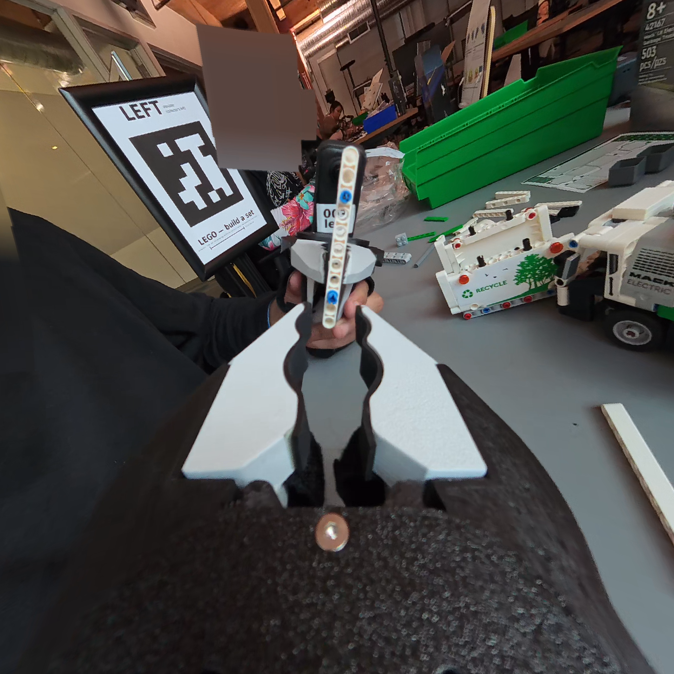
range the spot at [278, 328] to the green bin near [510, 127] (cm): 54
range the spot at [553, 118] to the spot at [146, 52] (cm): 423
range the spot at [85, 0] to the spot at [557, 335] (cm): 422
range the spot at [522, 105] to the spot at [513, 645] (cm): 59
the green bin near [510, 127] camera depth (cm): 43
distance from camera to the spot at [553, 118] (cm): 43
